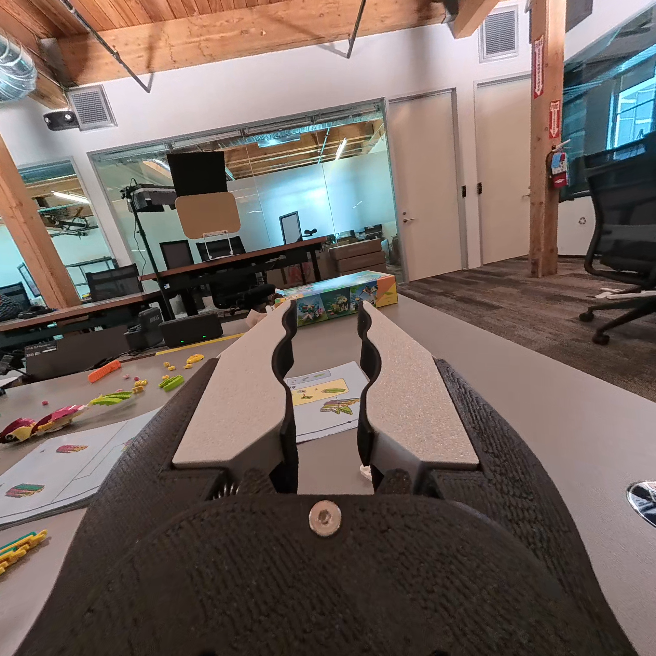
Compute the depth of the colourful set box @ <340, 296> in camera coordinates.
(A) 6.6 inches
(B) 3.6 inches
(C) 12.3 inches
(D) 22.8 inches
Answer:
(D) 22.8 inches
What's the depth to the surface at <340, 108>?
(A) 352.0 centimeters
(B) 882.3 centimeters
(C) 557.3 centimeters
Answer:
(A) 352.0 centimeters
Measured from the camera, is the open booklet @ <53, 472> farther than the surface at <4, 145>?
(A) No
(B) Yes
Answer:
(A) No
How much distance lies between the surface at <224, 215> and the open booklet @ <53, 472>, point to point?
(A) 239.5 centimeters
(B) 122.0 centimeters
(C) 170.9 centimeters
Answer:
(C) 170.9 centimeters
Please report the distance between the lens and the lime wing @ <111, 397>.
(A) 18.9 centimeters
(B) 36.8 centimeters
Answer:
(B) 36.8 centimeters
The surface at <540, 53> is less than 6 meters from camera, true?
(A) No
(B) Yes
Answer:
(B) Yes
